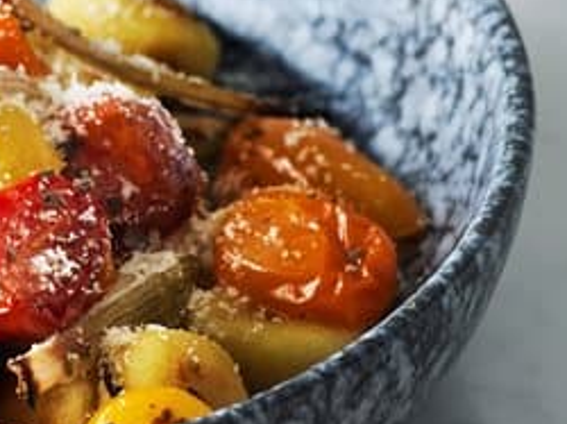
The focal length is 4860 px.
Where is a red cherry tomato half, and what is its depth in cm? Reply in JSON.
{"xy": [30, 255], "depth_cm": 73.1}
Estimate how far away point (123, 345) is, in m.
0.737
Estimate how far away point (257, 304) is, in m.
0.756
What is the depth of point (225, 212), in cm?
77.0
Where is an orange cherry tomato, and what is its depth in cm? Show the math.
Pixel: (316, 171)
Endpoints: (225, 141), (427, 218)
Size in pixels = sqrt((427 - 225)^2 + (218 - 141)^2) = 216 px
Real size ≈ 3.5 cm
Distance from the camera = focal length * real size / size in pixels = 4860 * 3.5 / 216 = 78.8 cm
